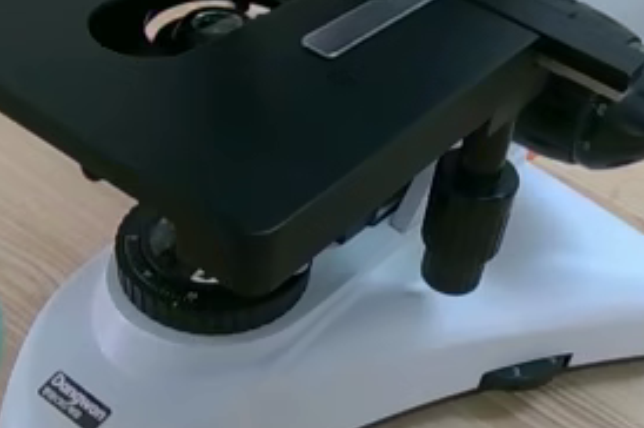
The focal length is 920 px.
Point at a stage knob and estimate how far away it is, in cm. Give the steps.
Pixel: (461, 229)
Opposite edges: (428, 196), (508, 216)
Size in the image = sqrt((508 - 428)^2 + (216 - 196)^2) = 82 px
Real size: about 2.6 cm
Depth = focal length * real size / size in the image = 920 * 2.6 / 82 = 29.2 cm
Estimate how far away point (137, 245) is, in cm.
29.9
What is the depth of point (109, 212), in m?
0.43
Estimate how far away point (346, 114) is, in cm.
20.8
